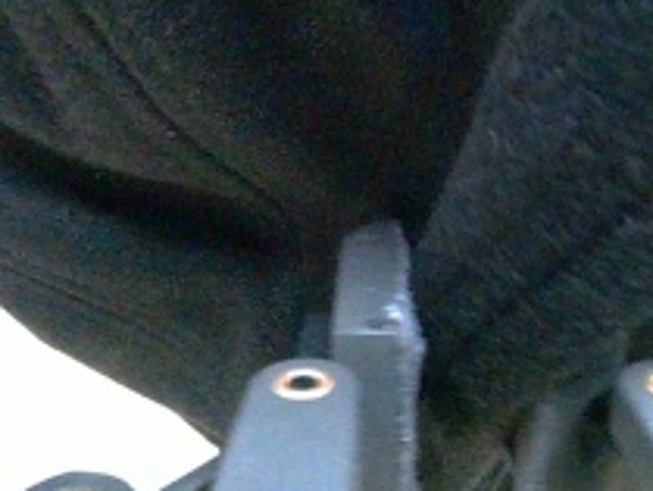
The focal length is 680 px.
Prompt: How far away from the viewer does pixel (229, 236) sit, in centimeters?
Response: 12.5

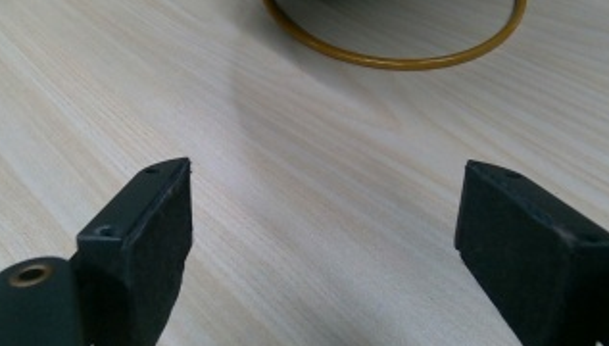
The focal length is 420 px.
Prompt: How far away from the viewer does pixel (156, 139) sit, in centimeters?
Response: 18.9

